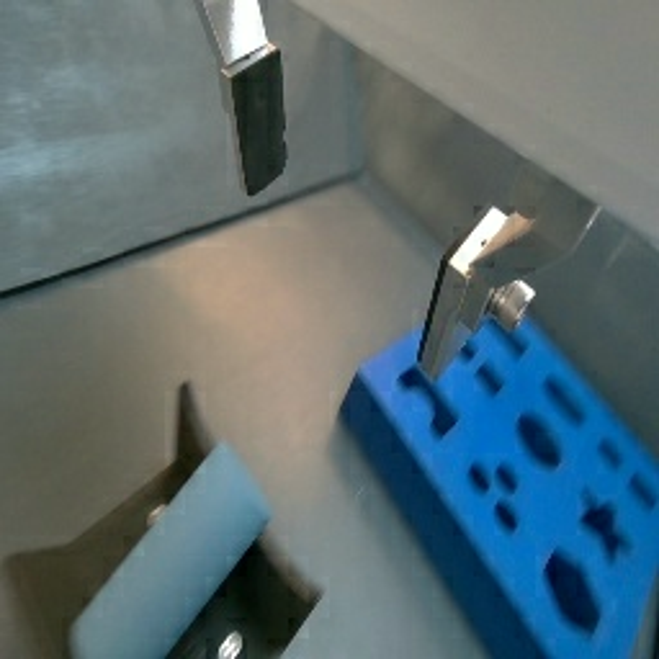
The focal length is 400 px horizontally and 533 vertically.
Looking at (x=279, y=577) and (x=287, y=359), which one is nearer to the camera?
(x=279, y=577)

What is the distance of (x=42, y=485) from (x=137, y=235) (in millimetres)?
188

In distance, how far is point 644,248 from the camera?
0.433 meters

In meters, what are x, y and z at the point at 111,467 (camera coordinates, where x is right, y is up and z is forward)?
(-0.145, -0.072, 0.276)

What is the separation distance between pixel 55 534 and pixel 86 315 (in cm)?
13.9

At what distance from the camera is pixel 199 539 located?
0.200 metres

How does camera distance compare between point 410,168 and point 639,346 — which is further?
point 410,168

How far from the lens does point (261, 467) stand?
0.311 metres

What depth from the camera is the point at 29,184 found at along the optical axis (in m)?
0.323

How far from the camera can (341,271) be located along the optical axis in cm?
47.0

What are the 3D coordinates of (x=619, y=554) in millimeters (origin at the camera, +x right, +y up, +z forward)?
(231, -132, 310)

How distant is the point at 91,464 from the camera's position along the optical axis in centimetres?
27.2

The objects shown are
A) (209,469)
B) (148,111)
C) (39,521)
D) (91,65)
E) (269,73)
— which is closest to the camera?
(269,73)

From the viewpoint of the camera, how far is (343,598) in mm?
279

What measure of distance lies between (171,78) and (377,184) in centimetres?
30.8

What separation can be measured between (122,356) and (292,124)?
1.028 feet

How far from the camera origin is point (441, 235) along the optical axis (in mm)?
556

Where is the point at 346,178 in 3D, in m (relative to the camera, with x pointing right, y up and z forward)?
(0.035, 0.165, 0.587)

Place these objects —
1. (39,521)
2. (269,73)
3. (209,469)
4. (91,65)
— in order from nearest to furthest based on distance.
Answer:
(269,73)
(209,469)
(39,521)
(91,65)

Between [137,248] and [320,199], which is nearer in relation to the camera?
[137,248]

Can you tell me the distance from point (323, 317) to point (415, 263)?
6.77 inches

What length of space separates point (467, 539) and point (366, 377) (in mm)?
114

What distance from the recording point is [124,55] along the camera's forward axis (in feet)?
1.229
